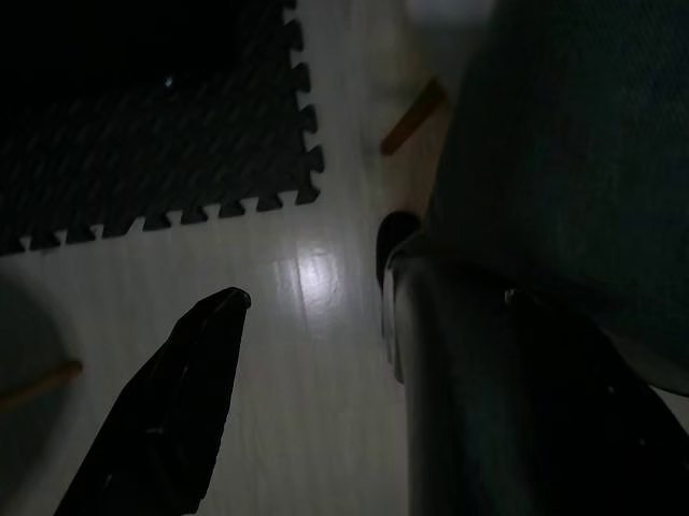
Prompt: depth from camera for pixel (74, 226)
1: 600 millimetres 2: 876 millimetres 3: 411 millimetres 4: 281 millimetres
Response: 1: 600 millimetres

Prompt: Could you estimate how far pixel (271, 281) is from the camera?
1: 280 millimetres 2: 128 millimetres 3: 59 millimetres 4: 611 millimetres
Response: 4: 611 millimetres

Prompt: Based on this photo, what's the distance between pixel (239, 482) and pixel (44, 197)?
1: 118 millimetres 2: 58 millimetres 3: 492 millimetres 4: 241 millimetres
Response: 3: 492 millimetres

Prompt: Say the depth of pixel (271, 342).
1: 2383 millimetres 2: 1218 millimetres 3: 318 millimetres 4: 623 millimetres
Response: 4: 623 millimetres

Prompt: Please report the distance between the lens and pixel (239, 482).
1: 330 millimetres 2: 653 millimetres
Response: 2: 653 millimetres

Prompt: From the camera, how far is pixel (44, 197)?
1: 595 millimetres 2: 358 millimetres
Response: 1: 595 millimetres

